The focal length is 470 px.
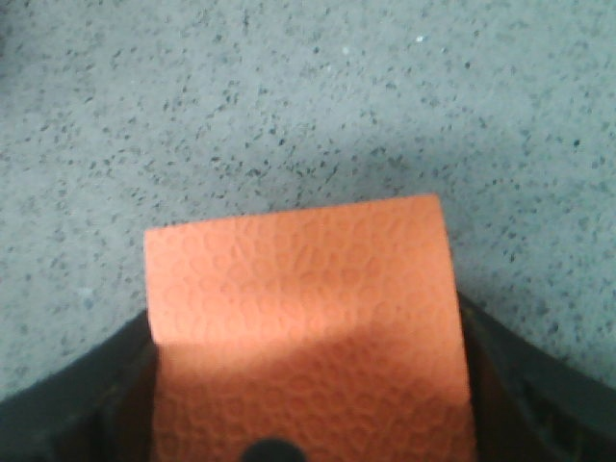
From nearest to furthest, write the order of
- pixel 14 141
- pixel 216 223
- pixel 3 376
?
pixel 216 223
pixel 3 376
pixel 14 141

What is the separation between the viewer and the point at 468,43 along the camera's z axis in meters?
0.174

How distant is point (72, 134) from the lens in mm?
169

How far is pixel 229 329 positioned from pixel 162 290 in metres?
0.015

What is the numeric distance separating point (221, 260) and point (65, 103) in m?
0.119

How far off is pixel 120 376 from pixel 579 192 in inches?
5.79

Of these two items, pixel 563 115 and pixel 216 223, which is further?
pixel 563 115

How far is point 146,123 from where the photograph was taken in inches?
6.67

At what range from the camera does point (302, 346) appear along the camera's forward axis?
0.087m

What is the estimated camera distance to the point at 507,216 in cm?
15.5

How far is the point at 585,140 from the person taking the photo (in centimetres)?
16.1

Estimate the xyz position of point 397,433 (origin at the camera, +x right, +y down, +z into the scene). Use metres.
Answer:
(0.016, 0.040, 0.085)

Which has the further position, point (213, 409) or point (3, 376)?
point (3, 376)

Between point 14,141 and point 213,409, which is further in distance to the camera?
point 14,141

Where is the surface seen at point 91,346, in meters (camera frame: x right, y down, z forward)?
(-0.068, 0.043, 0.149)

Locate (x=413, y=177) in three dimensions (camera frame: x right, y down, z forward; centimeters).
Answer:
(3.5, -1.1, 16.0)

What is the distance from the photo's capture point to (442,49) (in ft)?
0.570

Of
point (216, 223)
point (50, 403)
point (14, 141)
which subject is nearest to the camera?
point (50, 403)

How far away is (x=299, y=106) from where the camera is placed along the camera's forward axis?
170 millimetres

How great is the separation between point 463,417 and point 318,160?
98 mm

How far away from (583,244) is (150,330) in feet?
0.436

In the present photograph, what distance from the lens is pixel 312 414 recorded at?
85 mm

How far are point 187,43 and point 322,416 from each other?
14.5 cm
